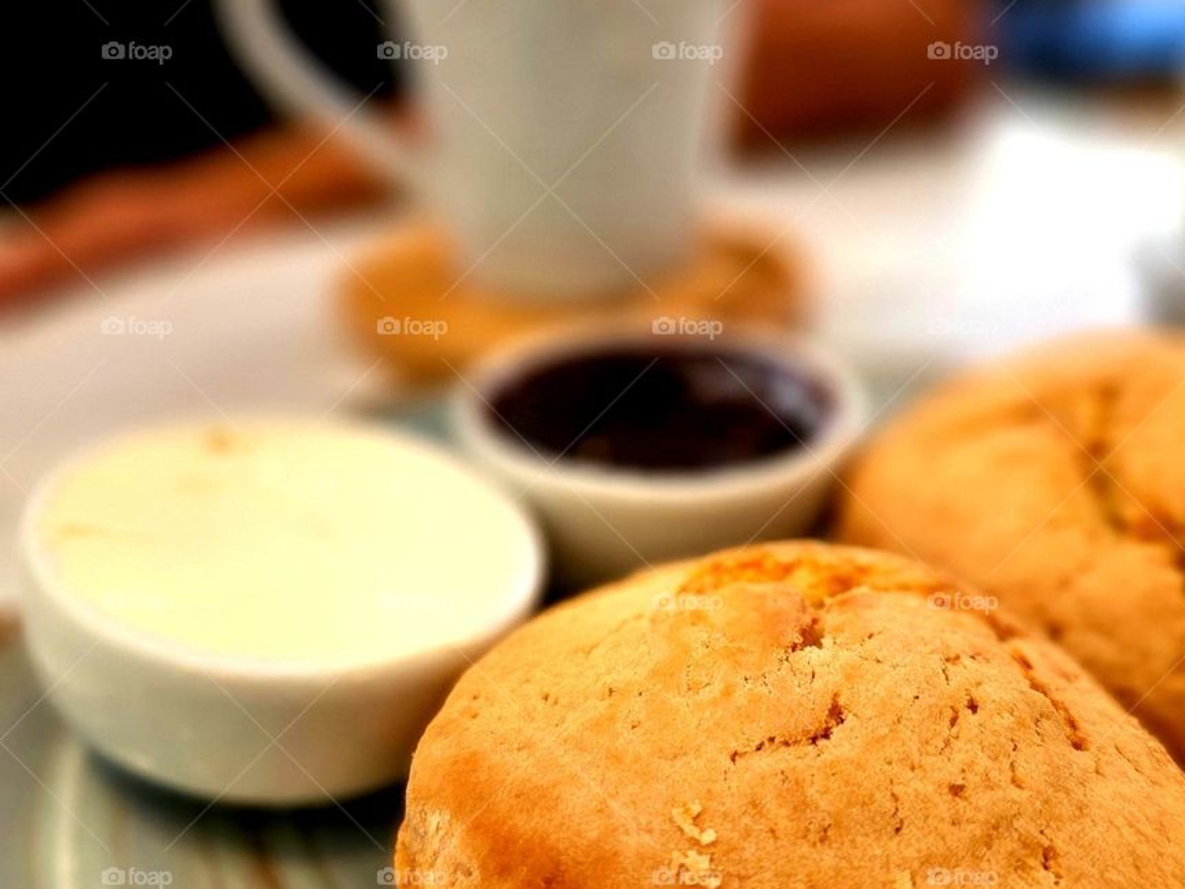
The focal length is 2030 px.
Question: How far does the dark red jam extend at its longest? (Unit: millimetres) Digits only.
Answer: 54

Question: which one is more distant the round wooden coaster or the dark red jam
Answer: round wooden coaster

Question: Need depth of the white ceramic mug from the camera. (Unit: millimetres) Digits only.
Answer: 366

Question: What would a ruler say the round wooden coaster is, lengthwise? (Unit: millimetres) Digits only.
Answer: 88

